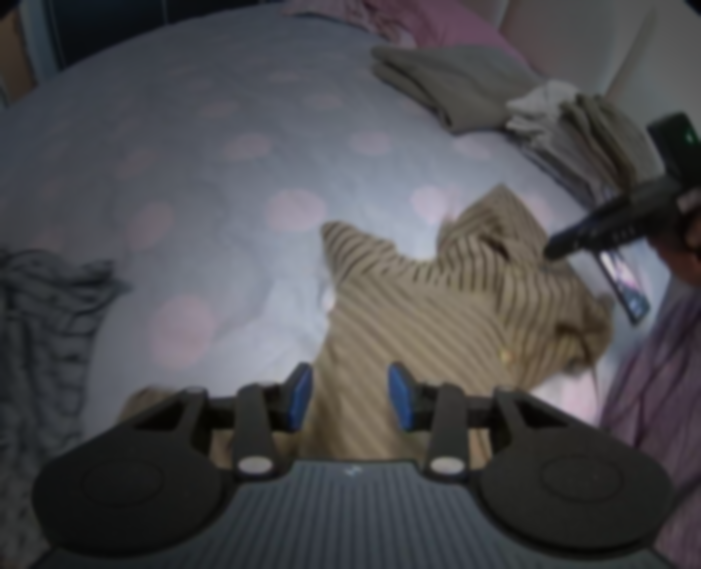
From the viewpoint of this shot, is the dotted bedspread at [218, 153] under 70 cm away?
yes
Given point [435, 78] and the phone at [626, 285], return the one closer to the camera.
phone at [626, 285]
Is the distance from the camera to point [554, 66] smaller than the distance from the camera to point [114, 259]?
no
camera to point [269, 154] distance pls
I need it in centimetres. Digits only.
39.1
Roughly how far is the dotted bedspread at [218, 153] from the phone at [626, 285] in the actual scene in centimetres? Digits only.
62.1
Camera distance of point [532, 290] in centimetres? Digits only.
26.6
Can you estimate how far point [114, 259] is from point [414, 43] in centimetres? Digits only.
86.0
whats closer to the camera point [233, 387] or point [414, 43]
point [233, 387]
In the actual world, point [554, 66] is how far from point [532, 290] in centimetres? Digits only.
96.1
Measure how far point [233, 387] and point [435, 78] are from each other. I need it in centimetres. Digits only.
57.4
